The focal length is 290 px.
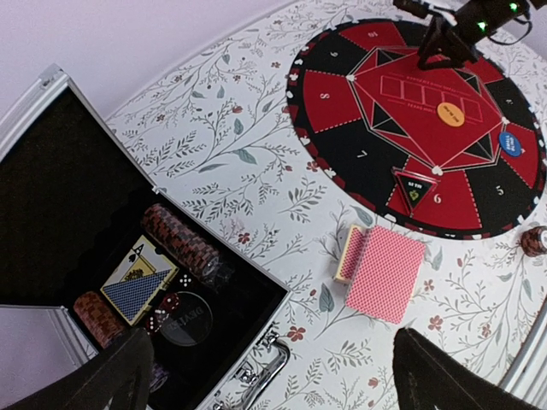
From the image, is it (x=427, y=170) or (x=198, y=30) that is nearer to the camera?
(x=427, y=170)

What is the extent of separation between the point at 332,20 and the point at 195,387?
660 mm

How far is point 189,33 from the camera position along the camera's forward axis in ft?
1.53

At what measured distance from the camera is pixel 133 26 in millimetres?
378

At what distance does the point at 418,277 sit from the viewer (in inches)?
11.96

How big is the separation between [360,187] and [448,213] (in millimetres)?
124

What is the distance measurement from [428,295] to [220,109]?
1.268 ft

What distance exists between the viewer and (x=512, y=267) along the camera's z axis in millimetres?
290

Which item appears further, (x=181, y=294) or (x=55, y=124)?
(x=181, y=294)

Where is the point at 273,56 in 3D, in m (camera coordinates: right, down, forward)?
(0.005, -0.254, 0.471)

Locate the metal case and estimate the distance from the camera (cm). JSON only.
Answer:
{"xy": [51, 171], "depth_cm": 18.7}

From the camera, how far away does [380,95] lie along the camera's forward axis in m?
0.42

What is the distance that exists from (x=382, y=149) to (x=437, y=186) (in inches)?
3.56

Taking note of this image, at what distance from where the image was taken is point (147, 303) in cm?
29.3

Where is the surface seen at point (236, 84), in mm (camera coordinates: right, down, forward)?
(-57, -190, 449)

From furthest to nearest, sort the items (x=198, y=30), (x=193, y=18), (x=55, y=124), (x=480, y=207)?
(x=198, y=30) → (x=193, y=18) → (x=480, y=207) → (x=55, y=124)

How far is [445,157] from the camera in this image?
14.25 inches

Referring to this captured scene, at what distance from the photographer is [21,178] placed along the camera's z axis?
162 millimetres
